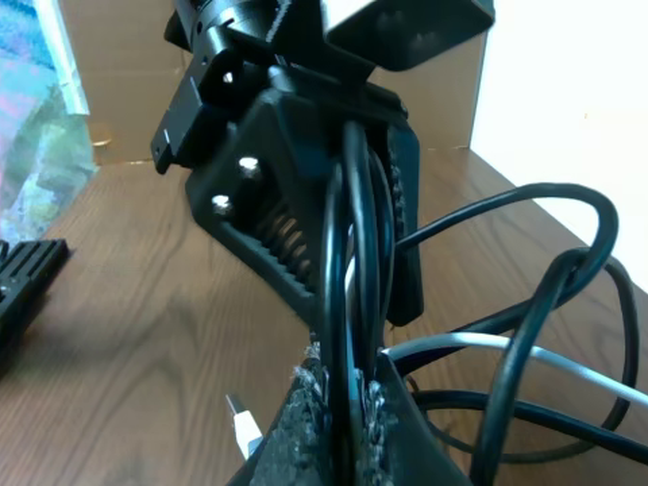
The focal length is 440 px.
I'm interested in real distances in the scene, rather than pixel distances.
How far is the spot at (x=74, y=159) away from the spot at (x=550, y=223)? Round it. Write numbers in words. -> thirty-six inches
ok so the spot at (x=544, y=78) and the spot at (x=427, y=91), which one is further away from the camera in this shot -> the spot at (x=427, y=91)
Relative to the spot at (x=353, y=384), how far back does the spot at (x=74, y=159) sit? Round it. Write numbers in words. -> thirty-three inches
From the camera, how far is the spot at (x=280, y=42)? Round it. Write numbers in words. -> six inches
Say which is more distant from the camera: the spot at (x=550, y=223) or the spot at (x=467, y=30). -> the spot at (x=550, y=223)
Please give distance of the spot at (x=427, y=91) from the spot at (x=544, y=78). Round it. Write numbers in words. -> ten inches
